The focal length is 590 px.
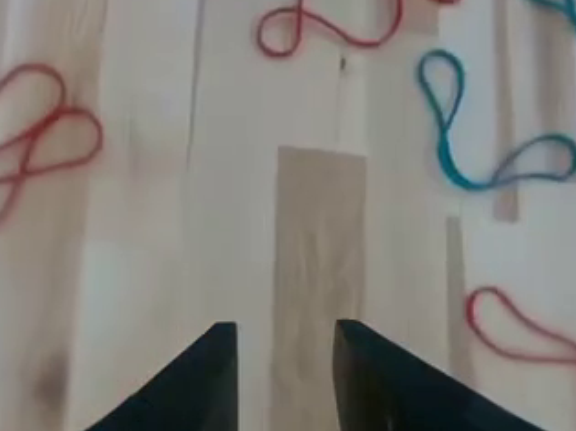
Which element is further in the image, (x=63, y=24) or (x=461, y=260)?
(x=461, y=260)

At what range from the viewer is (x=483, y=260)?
31.4 centimetres

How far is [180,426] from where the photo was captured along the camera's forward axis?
0.07m

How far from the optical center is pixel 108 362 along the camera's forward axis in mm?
246

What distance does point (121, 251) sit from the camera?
0.849 ft

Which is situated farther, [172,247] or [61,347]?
[172,247]

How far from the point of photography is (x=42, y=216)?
25.2 centimetres

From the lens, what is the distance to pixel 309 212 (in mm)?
290

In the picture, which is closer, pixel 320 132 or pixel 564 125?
pixel 320 132

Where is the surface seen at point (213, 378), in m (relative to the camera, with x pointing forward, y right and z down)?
(0.079, -0.010, 0.022)

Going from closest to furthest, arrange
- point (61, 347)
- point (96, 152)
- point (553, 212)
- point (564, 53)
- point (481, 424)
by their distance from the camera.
point (481, 424) < point (61, 347) < point (96, 152) < point (553, 212) < point (564, 53)

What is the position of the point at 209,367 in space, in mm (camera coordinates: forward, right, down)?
(82, -11, 22)

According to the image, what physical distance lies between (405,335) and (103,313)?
14.3 cm

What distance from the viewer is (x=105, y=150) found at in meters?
0.27

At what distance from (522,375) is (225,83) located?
0.21 meters

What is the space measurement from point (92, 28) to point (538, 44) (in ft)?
0.82

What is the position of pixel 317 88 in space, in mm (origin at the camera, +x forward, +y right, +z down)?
(308, 14, -64)

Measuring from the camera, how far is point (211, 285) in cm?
26.7

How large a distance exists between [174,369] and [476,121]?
286mm

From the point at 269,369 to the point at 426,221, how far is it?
11.1 cm

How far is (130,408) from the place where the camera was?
0.229 ft

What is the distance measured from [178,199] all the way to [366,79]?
0.12 meters

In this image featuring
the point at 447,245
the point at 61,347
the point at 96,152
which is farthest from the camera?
the point at 447,245
